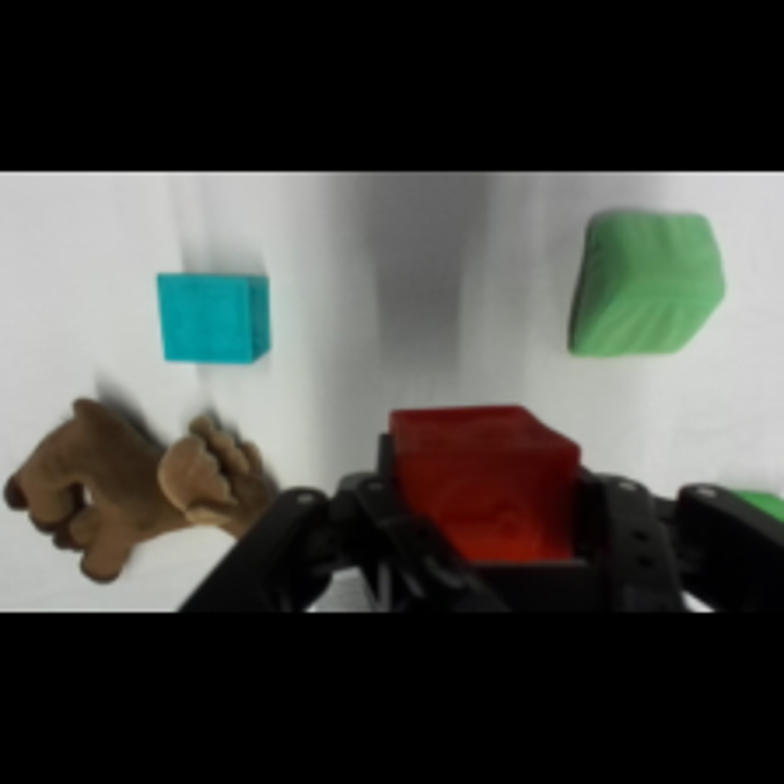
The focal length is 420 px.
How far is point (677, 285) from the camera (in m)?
0.27
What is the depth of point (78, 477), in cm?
29.6
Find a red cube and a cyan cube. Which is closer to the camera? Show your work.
Red cube: pixel (484, 481), depth ≈ 12.6 cm
Cyan cube: pixel (215, 316), depth ≈ 26.6 cm
Comparison: 12.6 < 26.6
Answer: red cube
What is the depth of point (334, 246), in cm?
30.3
